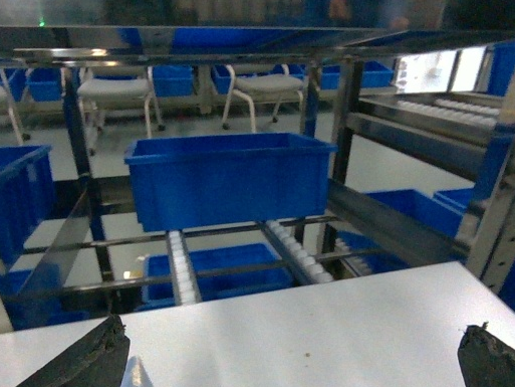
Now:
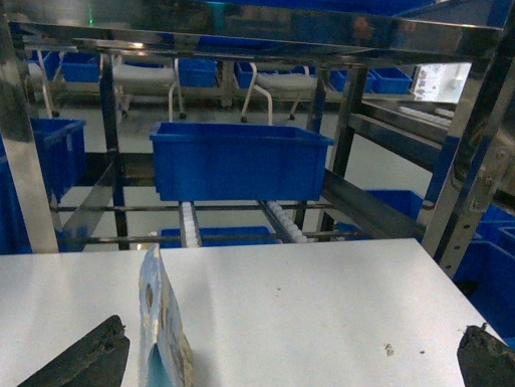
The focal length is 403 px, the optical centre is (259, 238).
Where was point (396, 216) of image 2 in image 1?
[422, 231]
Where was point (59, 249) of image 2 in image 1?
[14, 324]
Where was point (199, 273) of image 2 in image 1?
[200, 343]
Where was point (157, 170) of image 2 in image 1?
[136, 197]
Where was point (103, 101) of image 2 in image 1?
[69, 121]
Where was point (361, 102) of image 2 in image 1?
[359, 99]
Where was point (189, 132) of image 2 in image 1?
[170, 149]
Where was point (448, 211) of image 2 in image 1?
[496, 226]
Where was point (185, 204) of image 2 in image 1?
[172, 234]
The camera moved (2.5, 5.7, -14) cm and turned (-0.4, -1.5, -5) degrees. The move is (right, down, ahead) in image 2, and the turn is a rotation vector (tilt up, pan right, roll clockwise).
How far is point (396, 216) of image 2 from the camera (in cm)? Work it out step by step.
Same point in image 1: (422, 231)
Lens distortion: small
With the camera's turn undone = (422, 231) rotated by (0.4, 1.5, 5) degrees = (435, 243)
Shift in x = 435 − 396 = 39 px
Pixels from centre = 435 − 259 = 176 px
Depth = (focal length × move right − pixels from centre × move ahead) / shift = (403 × 2.5 − 176 × (-14)) / 39 = (1007.5 − (-2464)) / 39 = 3471.5 / 39 = 89.0 cm
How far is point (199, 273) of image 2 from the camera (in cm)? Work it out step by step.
Same point in image 1: (200, 343)
Lens distortion: small
With the camera's turn undone = (200, 343) rotated by (0.4, 1.5, 5) degrees = (202, 335)
Shift in y = 335 − 273 = 62 px
Pixels from centre = 335 − 238 = 97 px
Depth = (focal length × move down − pixels from centre × move ahead) / shift = (403 × 5.7 − 97 × (-14)) / 62 = (2297.1 − (-1358)) / 62 = 3655.1 / 62 = 59.0 cm
